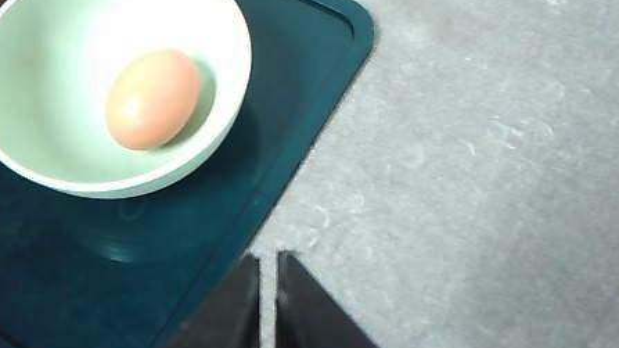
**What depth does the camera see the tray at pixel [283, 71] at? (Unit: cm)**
about 36.4 centimeters

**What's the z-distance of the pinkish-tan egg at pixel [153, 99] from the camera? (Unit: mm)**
about 307 millimeters

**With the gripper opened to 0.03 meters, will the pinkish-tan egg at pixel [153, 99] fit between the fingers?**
no

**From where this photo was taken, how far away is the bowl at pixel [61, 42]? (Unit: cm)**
about 34.1 centimeters

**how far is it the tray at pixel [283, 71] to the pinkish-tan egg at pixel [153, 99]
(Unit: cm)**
about 8.9 centimeters

